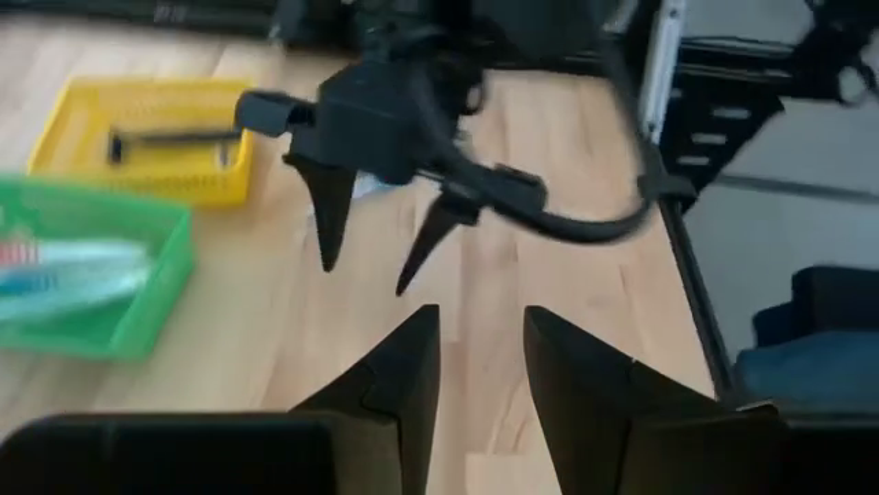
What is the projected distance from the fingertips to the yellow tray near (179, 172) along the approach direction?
approximately 0.246 m
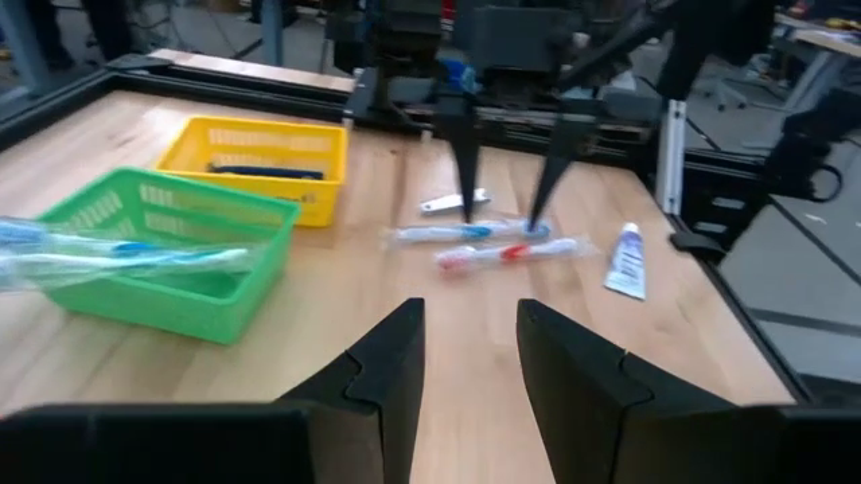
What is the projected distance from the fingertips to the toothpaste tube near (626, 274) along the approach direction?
approximately 0.290 m
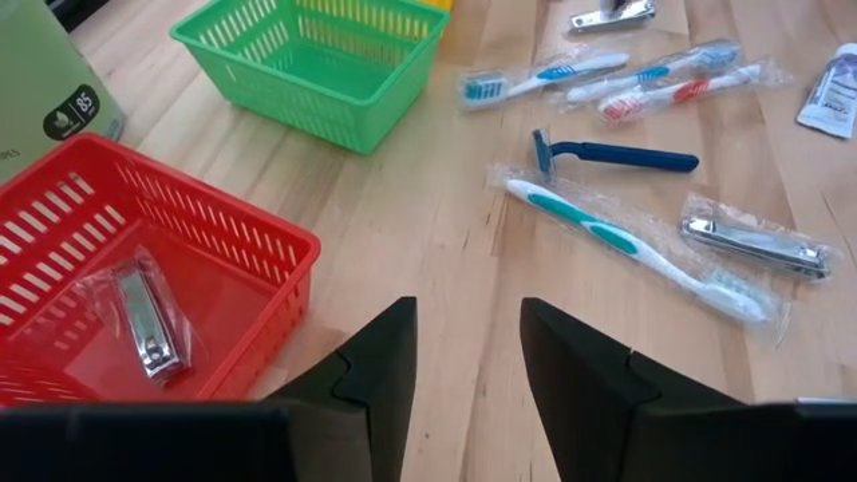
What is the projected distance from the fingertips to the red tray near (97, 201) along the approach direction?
approximately 0.132 m
